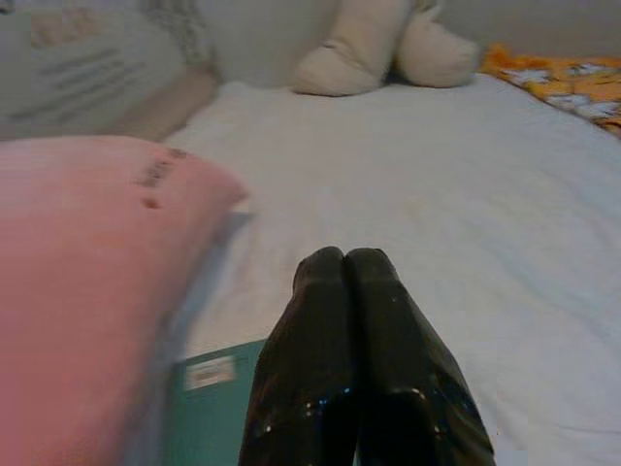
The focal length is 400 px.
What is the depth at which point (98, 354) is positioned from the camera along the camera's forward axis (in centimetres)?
20.4

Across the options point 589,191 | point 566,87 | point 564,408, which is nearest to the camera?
point 564,408

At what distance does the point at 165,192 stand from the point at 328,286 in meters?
0.282

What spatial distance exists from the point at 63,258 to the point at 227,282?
167 mm

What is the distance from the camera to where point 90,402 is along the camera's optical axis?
0.188 metres

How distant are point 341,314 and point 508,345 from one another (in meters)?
0.283

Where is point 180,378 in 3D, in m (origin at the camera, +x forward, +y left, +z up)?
(0.280, 0.094, -0.100)

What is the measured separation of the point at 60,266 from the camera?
225mm

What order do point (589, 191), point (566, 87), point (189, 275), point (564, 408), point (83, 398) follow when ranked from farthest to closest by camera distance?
point (566, 87) > point (589, 191) > point (189, 275) > point (564, 408) > point (83, 398)

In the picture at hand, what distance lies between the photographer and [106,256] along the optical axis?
0.802ft

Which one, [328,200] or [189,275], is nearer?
[189,275]

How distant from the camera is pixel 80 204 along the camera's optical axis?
26.8 cm

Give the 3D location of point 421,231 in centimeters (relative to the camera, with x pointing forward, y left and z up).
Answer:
(45.0, -12.0, 0.5)

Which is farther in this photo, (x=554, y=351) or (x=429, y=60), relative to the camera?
(x=429, y=60)

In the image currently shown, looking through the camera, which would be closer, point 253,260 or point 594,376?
point 594,376

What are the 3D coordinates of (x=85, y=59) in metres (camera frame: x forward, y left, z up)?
(0.643, 0.374, 0.289)

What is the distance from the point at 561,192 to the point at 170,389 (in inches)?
19.98

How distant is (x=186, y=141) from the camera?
778 millimetres

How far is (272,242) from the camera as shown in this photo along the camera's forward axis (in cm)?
44.3

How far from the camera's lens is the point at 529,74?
1.062 meters

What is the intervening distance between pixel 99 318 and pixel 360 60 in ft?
3.206

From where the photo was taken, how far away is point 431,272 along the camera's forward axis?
1.261ft

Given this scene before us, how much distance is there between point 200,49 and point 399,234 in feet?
3.092
